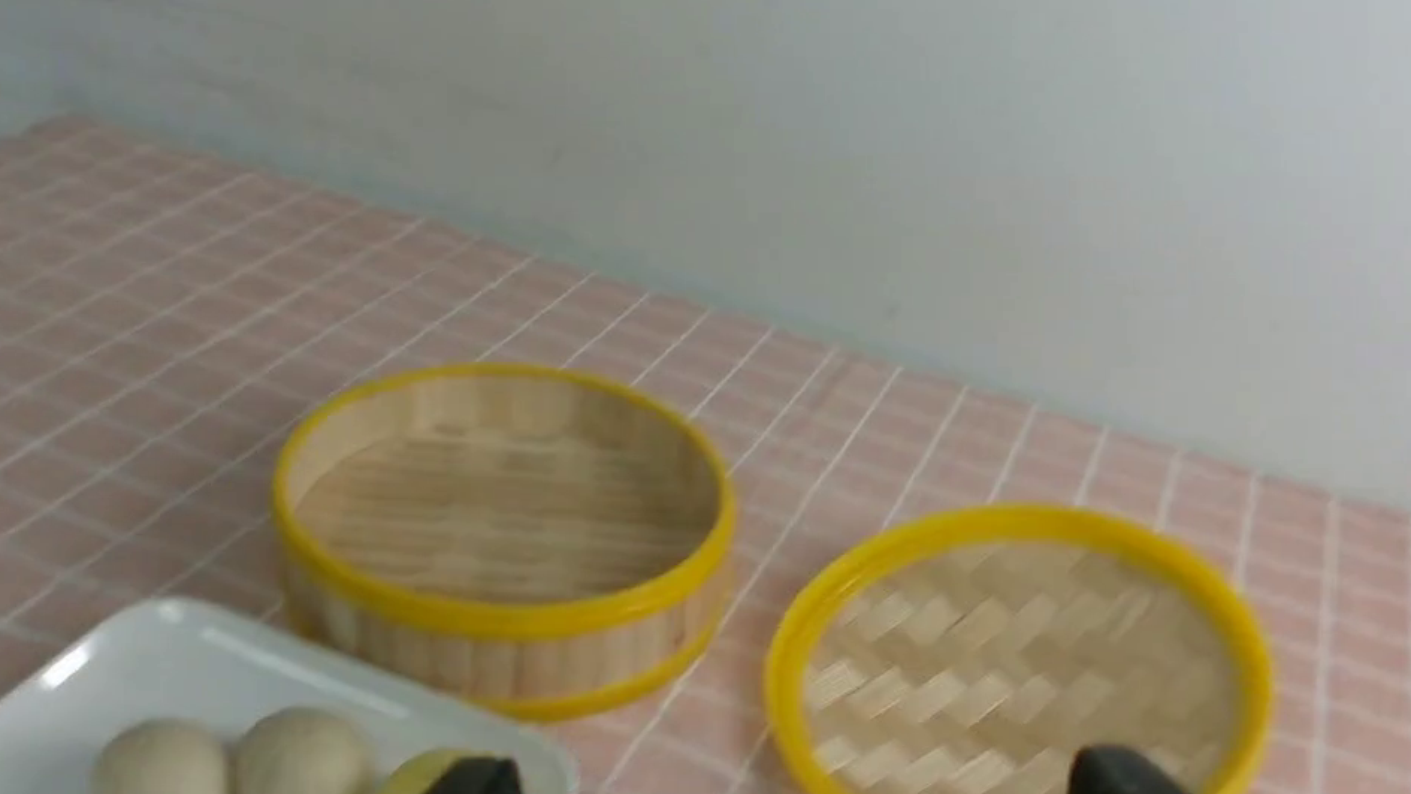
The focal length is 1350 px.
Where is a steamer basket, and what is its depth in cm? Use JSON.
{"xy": [507, 507], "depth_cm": 71.7}
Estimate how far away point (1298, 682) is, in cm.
71.0
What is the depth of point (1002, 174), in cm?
86.8
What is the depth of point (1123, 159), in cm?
83.1
